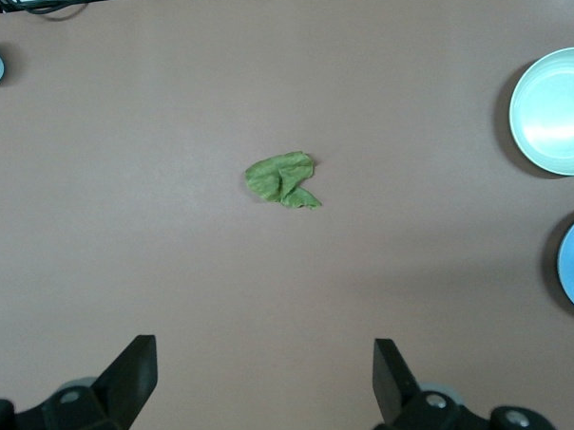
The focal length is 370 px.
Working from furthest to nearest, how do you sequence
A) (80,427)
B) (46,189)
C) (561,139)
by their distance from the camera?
(46,189) → (561,139) → (80,427)

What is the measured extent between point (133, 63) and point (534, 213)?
28.79 inches

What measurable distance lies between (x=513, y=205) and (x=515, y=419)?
60.8 centimetres

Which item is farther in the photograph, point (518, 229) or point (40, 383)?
point (40, 383)

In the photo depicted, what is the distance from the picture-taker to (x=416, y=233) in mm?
620

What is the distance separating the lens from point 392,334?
62.7 centimetres

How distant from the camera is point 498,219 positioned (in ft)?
2.001

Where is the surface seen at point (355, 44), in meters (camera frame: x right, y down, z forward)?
(0.116, -0.288, 0.618)

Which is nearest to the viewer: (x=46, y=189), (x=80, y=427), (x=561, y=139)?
(x=80, y=427)

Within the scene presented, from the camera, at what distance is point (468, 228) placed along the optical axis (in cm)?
61.4

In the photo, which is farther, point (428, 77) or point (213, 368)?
point (213, 368)

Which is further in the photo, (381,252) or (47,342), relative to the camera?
(47,342)

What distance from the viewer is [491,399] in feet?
2.029

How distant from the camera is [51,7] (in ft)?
2.134

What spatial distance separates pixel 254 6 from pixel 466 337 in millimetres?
671

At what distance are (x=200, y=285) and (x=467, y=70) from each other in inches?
22.89

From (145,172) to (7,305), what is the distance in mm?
360

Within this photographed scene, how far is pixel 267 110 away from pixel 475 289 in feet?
1.527

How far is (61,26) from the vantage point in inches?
25.70

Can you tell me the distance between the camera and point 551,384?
0.611 meters

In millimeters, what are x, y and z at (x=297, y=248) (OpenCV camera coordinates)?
(19, 57, 634)

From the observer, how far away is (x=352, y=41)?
2.029ft

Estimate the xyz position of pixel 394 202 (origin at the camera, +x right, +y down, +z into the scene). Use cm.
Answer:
(18.2, -2.1, 62.1)
